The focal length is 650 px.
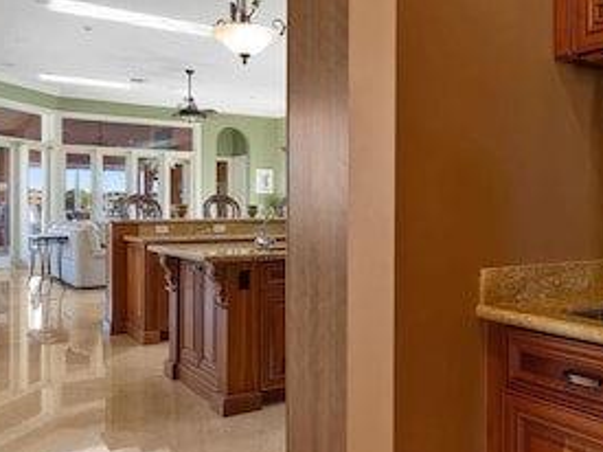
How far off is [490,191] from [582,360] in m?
0.55

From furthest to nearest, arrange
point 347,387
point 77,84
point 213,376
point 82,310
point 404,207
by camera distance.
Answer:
point 77,84
point 82,310
point 213,376
point 347,387
point 404,207

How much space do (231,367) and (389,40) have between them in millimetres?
2663

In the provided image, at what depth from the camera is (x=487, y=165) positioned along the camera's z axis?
1840 millimetres

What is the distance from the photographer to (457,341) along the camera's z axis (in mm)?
1814

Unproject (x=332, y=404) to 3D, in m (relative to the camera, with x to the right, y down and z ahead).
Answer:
(0.12, 0.62, 2.29)

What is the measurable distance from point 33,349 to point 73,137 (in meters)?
8.59

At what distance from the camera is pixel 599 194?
6.93 ft

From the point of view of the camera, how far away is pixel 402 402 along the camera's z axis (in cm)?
173

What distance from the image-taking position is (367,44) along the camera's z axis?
5.88ft

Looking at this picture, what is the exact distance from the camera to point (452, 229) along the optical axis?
1.79 meters

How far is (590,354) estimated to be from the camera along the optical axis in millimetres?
1535

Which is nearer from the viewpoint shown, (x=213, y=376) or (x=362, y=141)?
(x=362, y=141)

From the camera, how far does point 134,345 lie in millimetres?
5852

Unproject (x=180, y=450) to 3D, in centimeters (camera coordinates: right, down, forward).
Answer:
(-58, 112, 338)

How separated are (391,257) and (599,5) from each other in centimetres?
100

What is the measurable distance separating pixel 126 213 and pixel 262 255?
881 cm

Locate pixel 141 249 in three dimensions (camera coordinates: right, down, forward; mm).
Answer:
(-1350, 195, 5932)

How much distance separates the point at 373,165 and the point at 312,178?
0.60 metres

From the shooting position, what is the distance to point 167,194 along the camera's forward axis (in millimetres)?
14709

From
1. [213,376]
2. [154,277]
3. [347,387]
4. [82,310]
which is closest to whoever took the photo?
[347,387]

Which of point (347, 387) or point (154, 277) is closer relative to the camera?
point (347, 387)
